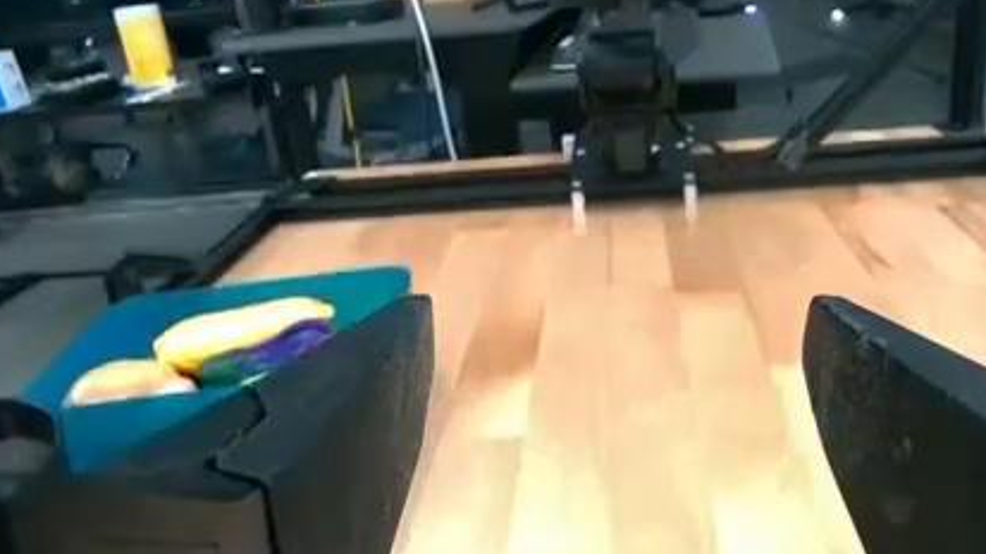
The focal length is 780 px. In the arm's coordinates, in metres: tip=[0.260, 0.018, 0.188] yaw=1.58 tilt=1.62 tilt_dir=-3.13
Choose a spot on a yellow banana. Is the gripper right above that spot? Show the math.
Yellow banana: pixel (237, 333)
Going straight down, the gripper lands: below the picture
Offset right in the picture ≈ -0.205 m
Offset up in the picture ≈ 0.297 m
Picture right, in the arm's axes = (cos(yaw), sin(yaw)) = (cos(1.58), sin(1.58)) = (-0.009, 1.000)
Picture up, in the arm's axes = (-sin(yaw), cos(yaw)) = (-1.000, -0.009)
Move = offset right * picture right + offset up * picture up = -0.205 * (-0.009, 1.000) + 0.297 * (-1.000, -0.009) = (-0.295, -0.208) m
New position = tip + move = (0.260, 0.018) + (-0.295, -0.208) = (-0.035, -0.190) m
Distance to move = sqrt((-0.295)^2 + (-0.208)^2) = 0.361 m
Lined up (within 0.02 m)? 0.361 >= 0.02, so no
